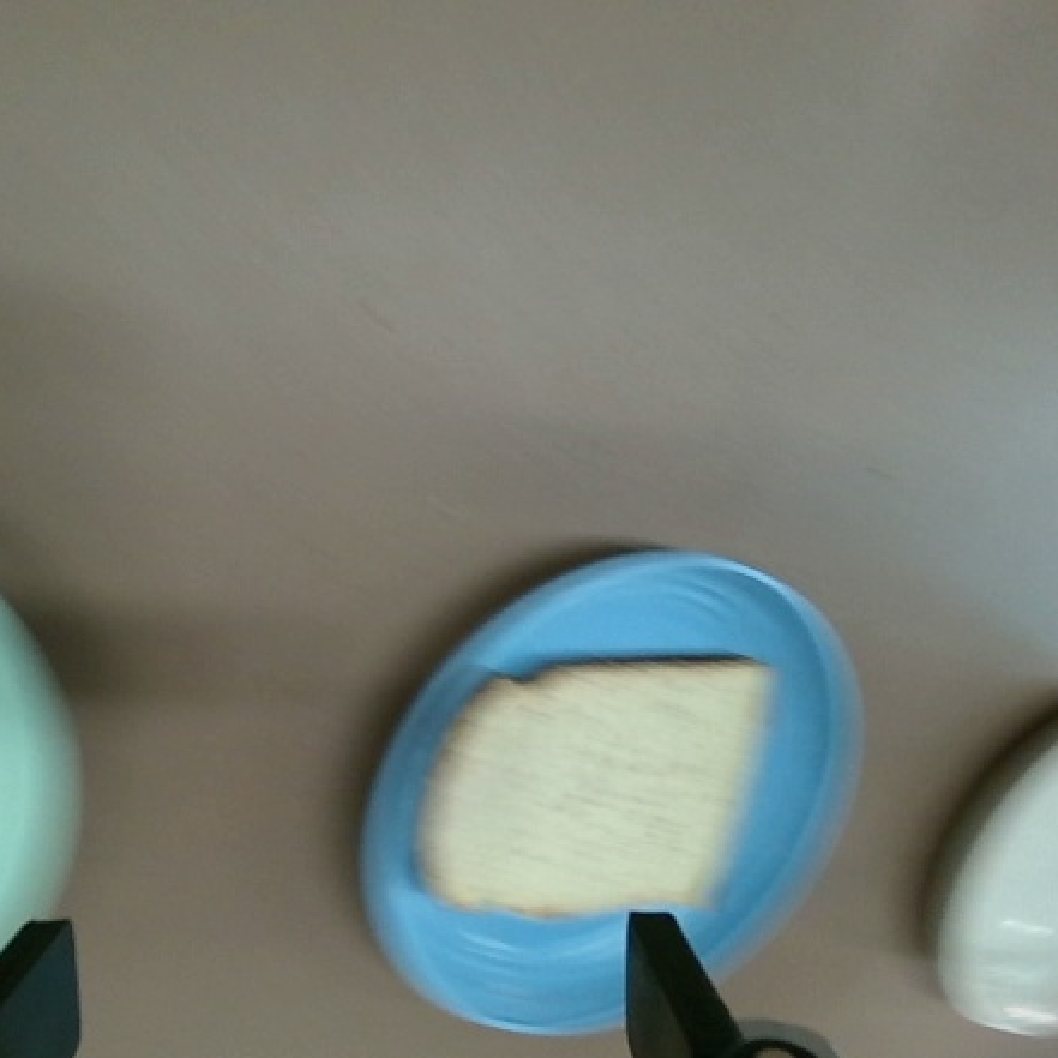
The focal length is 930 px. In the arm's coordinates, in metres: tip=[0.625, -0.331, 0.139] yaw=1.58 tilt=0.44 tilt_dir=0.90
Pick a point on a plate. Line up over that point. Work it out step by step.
Plate: at (433, 922)
Going straight down, the gripper lands at: (219, 630)
Gap right in the image ≈ 0.064 m
Gap up in the image ≈ -0.121 m
Image right, in the arm's axes = (cos(yaw), sin(yaw)) = (cos(1.58), sin(1.58)) = (-0.009, 1.000)
Image up, in the arm's axes = (-sin(yaw), cos(yaw)) = (-1.000, -0.009)
Move = gap right × image right + gap up × image up = 0.064 × (-0.009, 1.000) + (-0.121) × (-1.000, -0.009) = (0.120, 0.065) m
Target = tip + move = (0.625, -0.331) + (0.120, 0.065) = (0.745, -0.266) m
Distance to move = √(0.120² + 0.065²) = 0.136 m
Lined up already (within 0.02 m)? 0.136 ≥ 0.02, so no
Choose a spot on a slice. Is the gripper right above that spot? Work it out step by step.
Slice: at (603, 788)
Going straight down, the gripper lands at: (219, 630)
Gap right in the image ≈ 0.133 m
Gap up in the image ≈ -0.080 m
Image right, in the arm's axes = (cos(yaw), sin(yaw)) = (cos(1.58), sin(1.58)) = (-0.009, 1.000)
Image up, in the arm's axes = (-sin(yaw), cos(yaw)) = (-1.000, -0.009)
Move = gap right × image right + gap up × image up = 0.133 × (-0.009, 1.000) + (-0.080) × (-1.000, -0.009) = (0.079, 0.134) m
Target = tip + move = (0.625, -0.331) + (0.079, 0.134) = (0.704, -0.197) m
Distance to move = √(0.079² + 0.134²) = 0.156 m
Lined up (within 0.02 m)? 0.156 ≥ 0.02, so no
